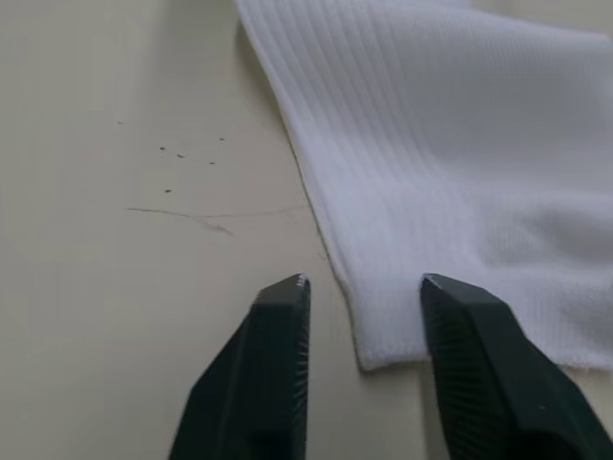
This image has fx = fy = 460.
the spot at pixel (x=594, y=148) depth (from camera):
12.8 cm
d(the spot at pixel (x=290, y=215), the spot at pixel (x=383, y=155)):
2.9 cm
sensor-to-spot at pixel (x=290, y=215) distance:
10.7 cm
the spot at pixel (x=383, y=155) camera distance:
11.5 cm
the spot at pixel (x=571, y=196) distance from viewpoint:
11.2 cm
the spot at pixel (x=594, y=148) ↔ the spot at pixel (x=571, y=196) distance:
2.7 cm
